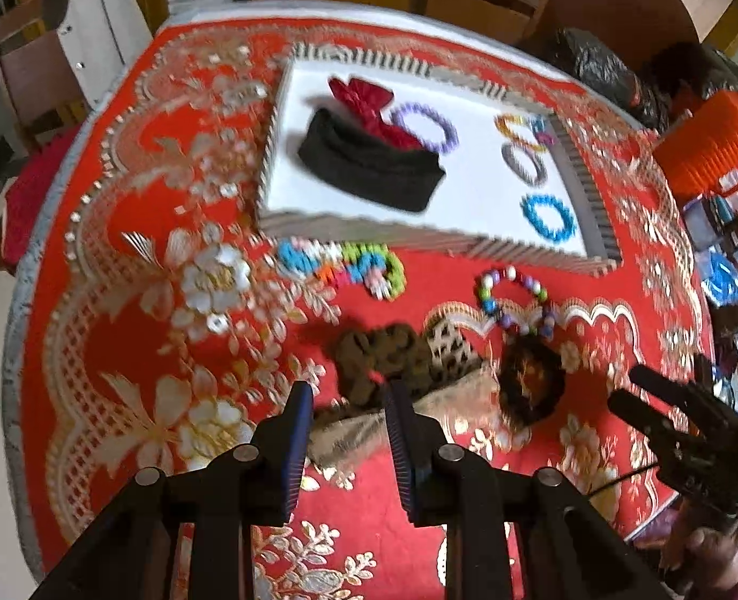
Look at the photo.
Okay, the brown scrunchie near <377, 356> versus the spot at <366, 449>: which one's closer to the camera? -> spot at <366, 449>
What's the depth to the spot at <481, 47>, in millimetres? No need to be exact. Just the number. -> 438
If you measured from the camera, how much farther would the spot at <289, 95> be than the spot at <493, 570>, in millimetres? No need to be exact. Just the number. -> 229
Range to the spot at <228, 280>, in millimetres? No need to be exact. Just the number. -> 202
